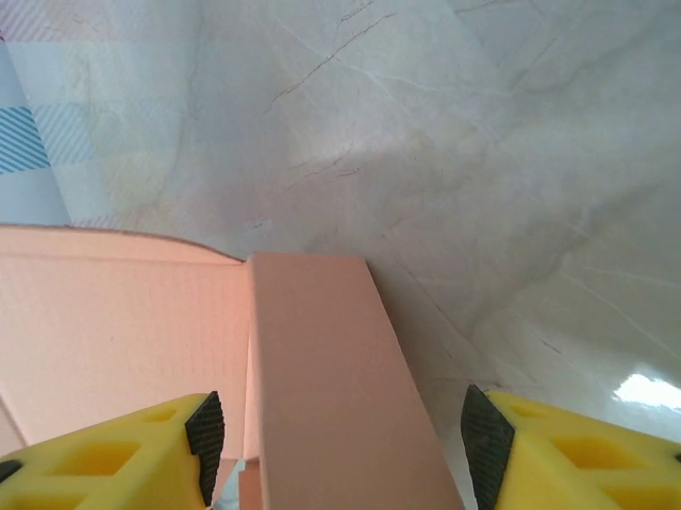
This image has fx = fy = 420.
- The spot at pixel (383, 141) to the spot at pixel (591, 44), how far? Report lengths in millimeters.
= 59
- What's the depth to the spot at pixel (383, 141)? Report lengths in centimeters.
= 12.8
